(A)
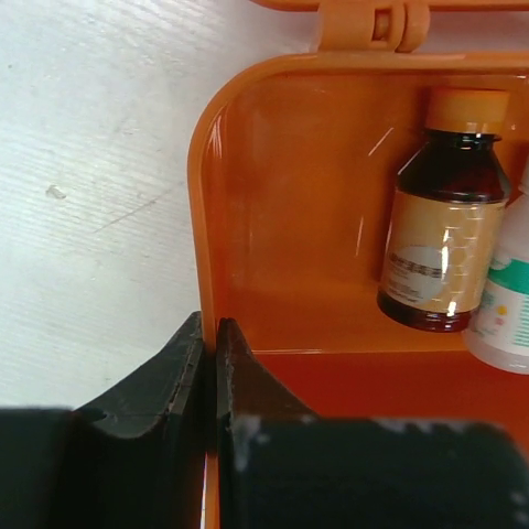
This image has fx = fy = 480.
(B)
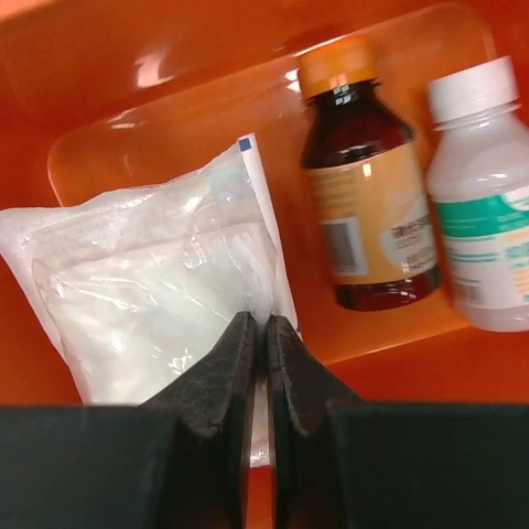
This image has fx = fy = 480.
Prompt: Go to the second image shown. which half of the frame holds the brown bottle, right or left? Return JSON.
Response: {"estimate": "right"}

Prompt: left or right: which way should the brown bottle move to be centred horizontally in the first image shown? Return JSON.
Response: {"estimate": "left"}

